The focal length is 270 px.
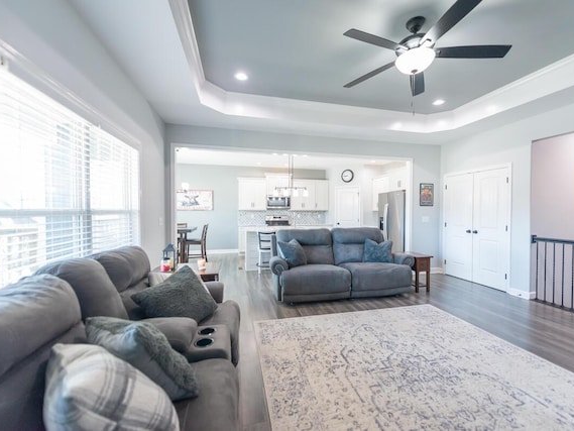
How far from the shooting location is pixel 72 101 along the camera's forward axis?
6.01 ft

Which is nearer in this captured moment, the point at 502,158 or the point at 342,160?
the point at 502,158

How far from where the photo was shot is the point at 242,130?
14.9 ft

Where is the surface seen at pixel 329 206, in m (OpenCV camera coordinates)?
(1.37, -0.29, 8.58)

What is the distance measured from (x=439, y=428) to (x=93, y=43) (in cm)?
352

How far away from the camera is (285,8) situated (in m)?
2.18

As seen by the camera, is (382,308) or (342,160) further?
(342,160)

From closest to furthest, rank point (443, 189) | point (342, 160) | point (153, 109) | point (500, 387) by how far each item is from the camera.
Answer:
point (500, 387)
point (153, 109)
point (443, 189)
point (342, 160)

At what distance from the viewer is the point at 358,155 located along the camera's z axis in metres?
5.09

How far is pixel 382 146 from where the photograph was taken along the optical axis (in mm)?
5156

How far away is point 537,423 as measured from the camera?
155 cm

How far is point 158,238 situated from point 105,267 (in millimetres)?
2308

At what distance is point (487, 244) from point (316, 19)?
173 inches

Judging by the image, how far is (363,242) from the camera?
4525mm

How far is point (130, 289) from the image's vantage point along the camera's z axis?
192 cm

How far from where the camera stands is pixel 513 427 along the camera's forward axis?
5.00 feet

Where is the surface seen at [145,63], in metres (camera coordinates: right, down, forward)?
(-1.29, -1.40, 2.51)

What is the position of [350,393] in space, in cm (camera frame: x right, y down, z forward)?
(44, 122, 184)

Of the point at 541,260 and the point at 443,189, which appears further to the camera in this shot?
the point at 443,189

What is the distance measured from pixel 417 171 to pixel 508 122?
63.5 inches

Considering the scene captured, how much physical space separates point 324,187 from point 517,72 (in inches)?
226

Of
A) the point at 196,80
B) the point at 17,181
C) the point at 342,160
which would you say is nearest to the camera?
the point at 17,181

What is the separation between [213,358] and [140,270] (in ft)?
3.37
